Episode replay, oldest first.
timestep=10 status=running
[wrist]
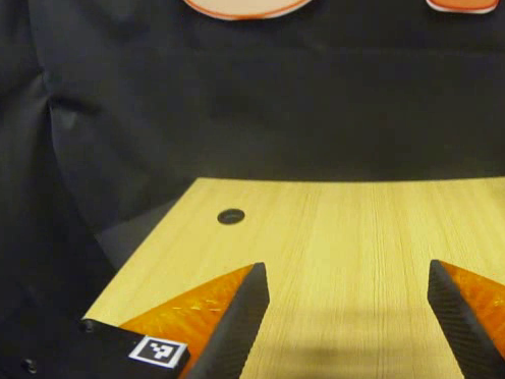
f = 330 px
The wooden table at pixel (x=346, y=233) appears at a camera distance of 47 cm.
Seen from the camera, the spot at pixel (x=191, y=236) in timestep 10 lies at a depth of 53 cm.
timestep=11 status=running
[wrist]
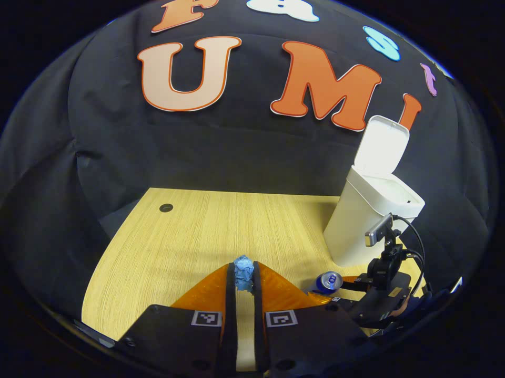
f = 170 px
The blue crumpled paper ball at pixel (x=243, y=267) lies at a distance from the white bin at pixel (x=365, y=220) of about 35 cm.
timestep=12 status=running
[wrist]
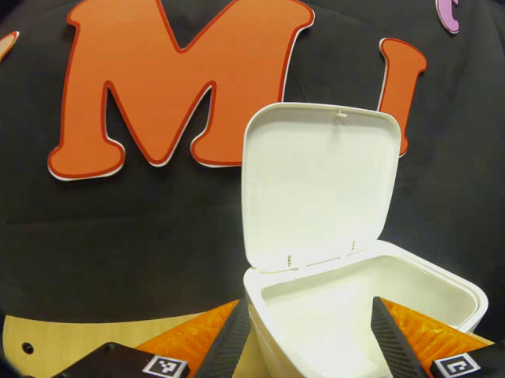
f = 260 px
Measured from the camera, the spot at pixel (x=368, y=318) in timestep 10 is 34 cm away.
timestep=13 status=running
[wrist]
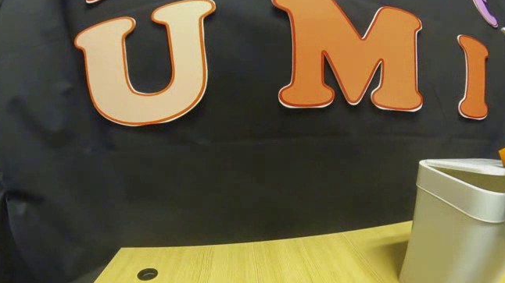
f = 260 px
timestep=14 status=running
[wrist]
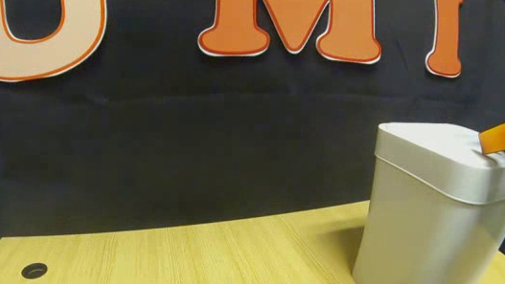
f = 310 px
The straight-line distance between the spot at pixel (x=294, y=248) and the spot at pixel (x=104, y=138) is 43 cm.
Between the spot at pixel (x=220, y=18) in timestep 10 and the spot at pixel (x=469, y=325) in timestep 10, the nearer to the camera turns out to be the spot at pixel (x=469, y=325) in timestep 10.
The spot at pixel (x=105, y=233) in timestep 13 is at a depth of 53 cm.
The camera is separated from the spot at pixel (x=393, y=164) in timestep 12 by 28 cm.
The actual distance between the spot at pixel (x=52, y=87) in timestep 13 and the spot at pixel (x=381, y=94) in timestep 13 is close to 74 cm.
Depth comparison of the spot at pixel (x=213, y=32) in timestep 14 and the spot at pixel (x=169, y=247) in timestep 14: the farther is the spot at pixel (x=169, y=247) in timestep 14.
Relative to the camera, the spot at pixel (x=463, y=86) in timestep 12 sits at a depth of 47 cm.
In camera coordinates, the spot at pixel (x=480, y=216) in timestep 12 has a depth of 51 cm.
